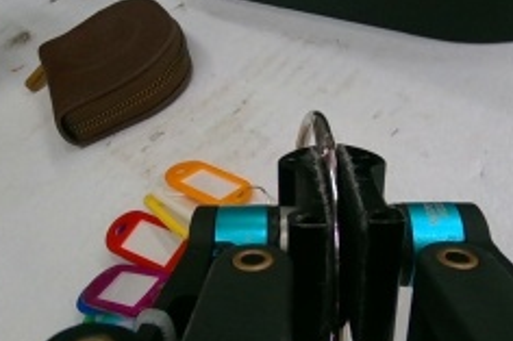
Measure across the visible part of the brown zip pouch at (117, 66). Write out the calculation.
True span ≈ 8.1 cm
Endpoints: (52, 105), (180, 31)
Apparent span = √((180 - 52)² + (105 - 31)²) = 148 px
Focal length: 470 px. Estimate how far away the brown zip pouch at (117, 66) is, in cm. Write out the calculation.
Distance from the camera = focal length × true span / apparent span = 470 × 8.1 / 148 = 25.7 cm
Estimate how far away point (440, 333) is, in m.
0.068
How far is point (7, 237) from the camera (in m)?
0.237
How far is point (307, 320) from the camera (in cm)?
9.0
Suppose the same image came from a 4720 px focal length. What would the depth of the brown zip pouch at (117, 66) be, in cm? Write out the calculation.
Distance from the camera = focal length × true span / apparent span = 4720 × 8.1 / 148 = 258.3 cm
